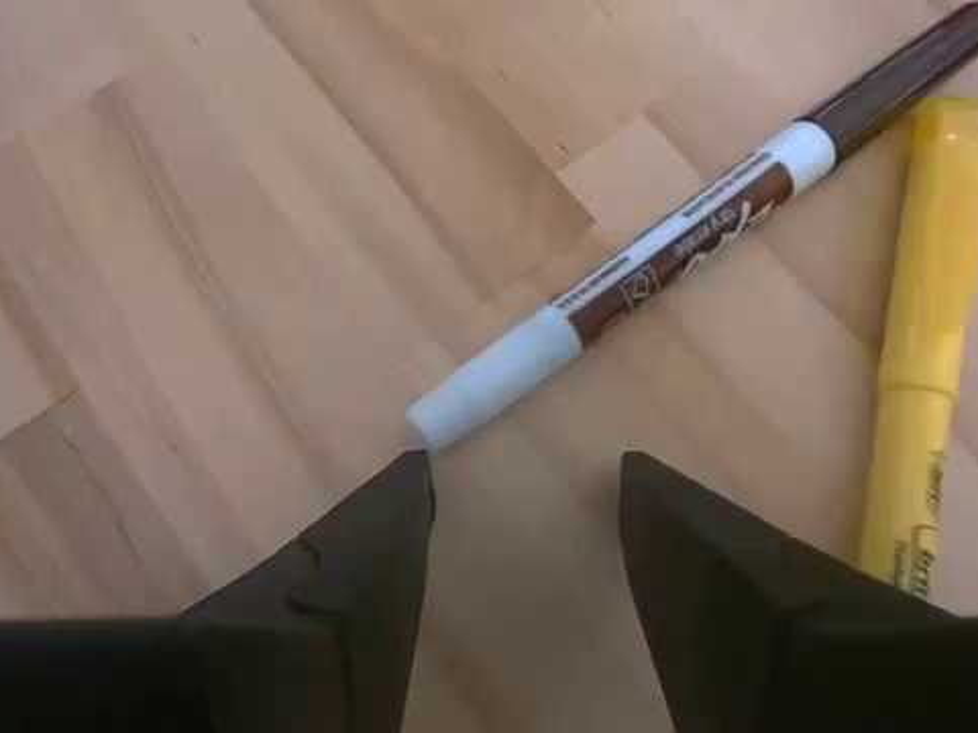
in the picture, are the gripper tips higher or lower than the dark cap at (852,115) lower
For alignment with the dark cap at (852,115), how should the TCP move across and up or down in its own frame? 0.050 meters right, then 0.057 meters up
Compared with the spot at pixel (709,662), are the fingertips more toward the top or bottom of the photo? top
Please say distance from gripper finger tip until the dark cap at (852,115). 0.077 meters
